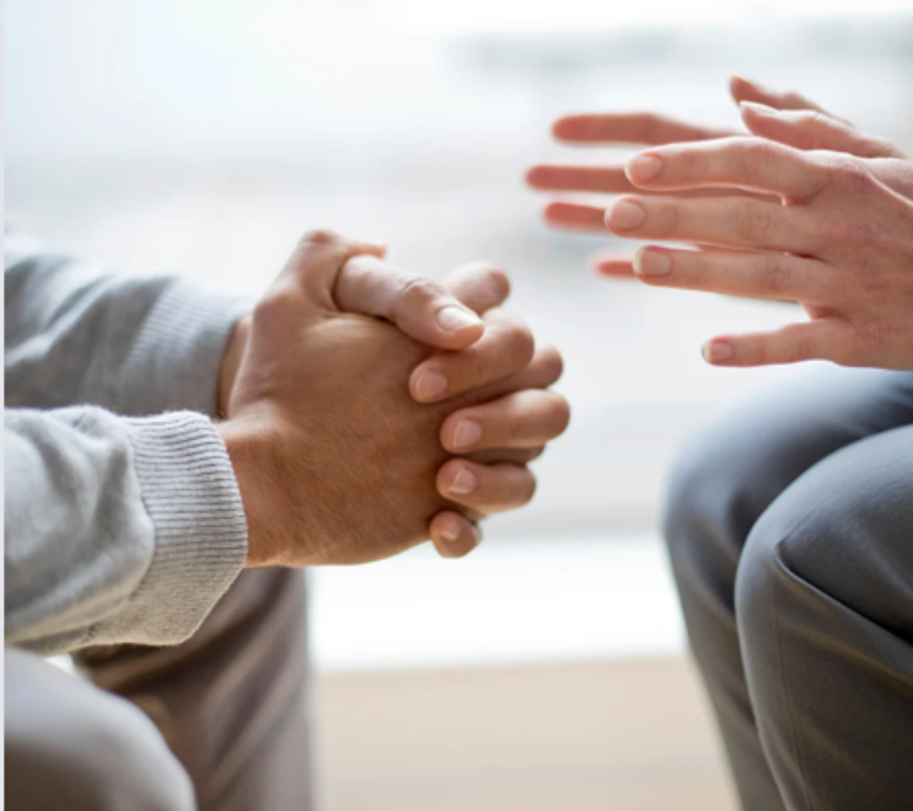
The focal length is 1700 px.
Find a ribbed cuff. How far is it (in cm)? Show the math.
Pixel: (185, 524)
Opposite edges: (181, 641), (187, 412)
Span in the image = √((187 - 181)² + (641 - 412)²) = 229 px
True span ≈ 9.3 cm
Depth = focal length × true span / span in the image = 1700 × 9.3 / 229 = 69.0 cm
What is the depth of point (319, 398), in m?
0.82
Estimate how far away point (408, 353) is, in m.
0.84
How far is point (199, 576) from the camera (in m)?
0.69
